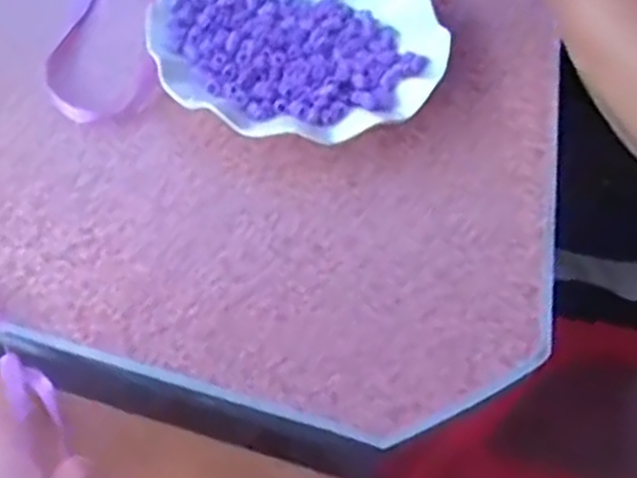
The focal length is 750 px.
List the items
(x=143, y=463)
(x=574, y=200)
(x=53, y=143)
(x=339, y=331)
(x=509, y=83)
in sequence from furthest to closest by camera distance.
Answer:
(x=574, y=200) > (x=509, y=83) > (x=53, y=143) > (x=339, y=331) > (x=143, y=463)

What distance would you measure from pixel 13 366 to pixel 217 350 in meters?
0.094

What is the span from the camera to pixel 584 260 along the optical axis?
0.586 metres

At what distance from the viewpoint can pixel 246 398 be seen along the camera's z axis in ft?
1.121

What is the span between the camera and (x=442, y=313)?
38.3 cm

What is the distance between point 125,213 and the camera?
39.2 cm

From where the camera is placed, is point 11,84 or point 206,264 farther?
point 11,84

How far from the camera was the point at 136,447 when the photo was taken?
309 mm

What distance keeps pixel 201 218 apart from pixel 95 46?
0.156 meters

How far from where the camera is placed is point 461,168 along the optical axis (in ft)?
1.471

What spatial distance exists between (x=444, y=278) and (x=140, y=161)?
6.98 inches

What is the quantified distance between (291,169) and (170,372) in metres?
0.142

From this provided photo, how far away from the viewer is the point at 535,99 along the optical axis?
489 millimetres

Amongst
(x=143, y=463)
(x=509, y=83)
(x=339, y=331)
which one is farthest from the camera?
(x=509, y=83)

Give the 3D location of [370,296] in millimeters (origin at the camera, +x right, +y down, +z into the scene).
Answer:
(25, 29, 382)

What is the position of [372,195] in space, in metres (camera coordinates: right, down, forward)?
(0.029, -0.024, 0.420)

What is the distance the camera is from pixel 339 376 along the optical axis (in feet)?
1.164

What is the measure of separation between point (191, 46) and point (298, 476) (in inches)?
10.24

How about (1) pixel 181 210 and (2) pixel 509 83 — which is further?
(2) pixel 509 83

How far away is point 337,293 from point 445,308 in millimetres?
54

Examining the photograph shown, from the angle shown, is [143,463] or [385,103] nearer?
[143,463]

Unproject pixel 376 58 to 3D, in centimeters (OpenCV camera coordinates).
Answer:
(3.5, -11.1, 46.2)

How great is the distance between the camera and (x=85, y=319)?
355mm
